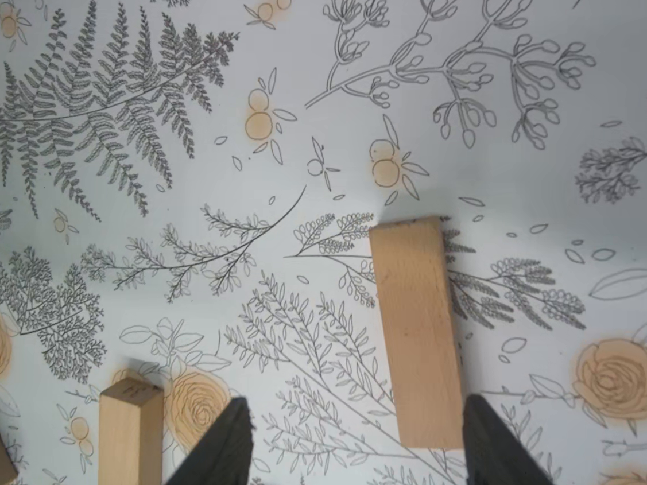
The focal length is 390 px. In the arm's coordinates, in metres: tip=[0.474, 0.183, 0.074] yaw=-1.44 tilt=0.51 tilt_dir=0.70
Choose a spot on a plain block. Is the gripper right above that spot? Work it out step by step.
Plain block: pixel (409, 248)
Going straight down, the gripper lands at: (392, 341)
Offset right in the image ≈ 0.006 m
Offset up in the image ≈ 0.032 m
Image right, in the arm's axes = (cos(yaw), sin(yaw)) = (cos(-1.44), sin(-1.44)) = (0.130, -0.991)
Image up, in the arm's axes = (-sin(yaw), cos(yaw)) = (0.991, 0.130)
Move = offset right × image right + offset up × image up = 0.006 × (0.130, -0.991) + 0.032 × (0.991, 0.130) = (0.032, -0.002) m
New position = tip + move = (0.474, 0.183) + (0.032, -0.002) = (0.506, 0.181) m
Length of the move = √(0.032² + (-0.002)²) = 0.032 m
Lined up (within 0.02 m)? 0.032 ≥ 0.02, so no
